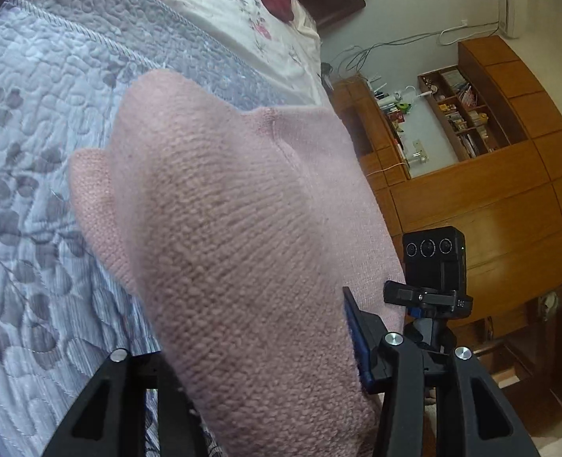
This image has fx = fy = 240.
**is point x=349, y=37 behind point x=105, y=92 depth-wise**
yep

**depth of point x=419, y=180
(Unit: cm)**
157

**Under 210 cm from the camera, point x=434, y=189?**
yep

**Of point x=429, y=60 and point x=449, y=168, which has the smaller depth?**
point x=449, y=168

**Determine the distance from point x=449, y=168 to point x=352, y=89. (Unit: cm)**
116

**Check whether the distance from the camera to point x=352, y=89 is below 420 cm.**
yep

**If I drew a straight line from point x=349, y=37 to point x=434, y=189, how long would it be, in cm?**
145

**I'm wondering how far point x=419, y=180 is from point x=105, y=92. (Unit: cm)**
186

